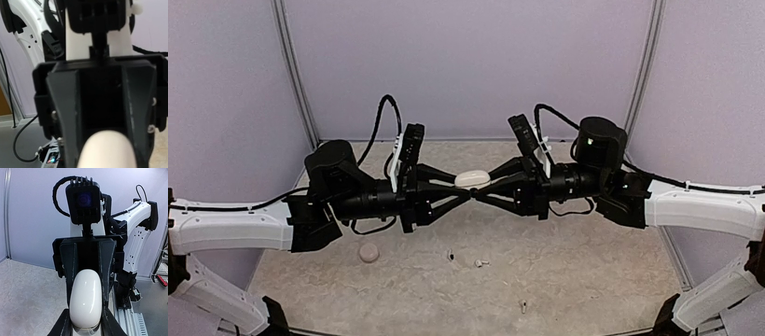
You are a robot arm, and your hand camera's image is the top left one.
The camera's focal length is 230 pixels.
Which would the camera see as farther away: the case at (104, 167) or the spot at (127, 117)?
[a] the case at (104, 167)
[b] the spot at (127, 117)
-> [b] the spot at (127, 117)
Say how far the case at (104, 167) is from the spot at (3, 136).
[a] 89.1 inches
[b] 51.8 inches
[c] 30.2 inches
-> [c] 30.2 inches
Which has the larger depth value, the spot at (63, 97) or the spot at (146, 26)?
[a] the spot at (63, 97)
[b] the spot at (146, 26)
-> [b] the spot at (146, 26)
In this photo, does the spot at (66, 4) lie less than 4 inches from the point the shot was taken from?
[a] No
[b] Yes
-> [a] No
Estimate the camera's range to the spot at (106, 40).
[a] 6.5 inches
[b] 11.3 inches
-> [a] 6.5 inches
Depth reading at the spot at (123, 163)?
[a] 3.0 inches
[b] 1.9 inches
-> [a] 3.0 inches
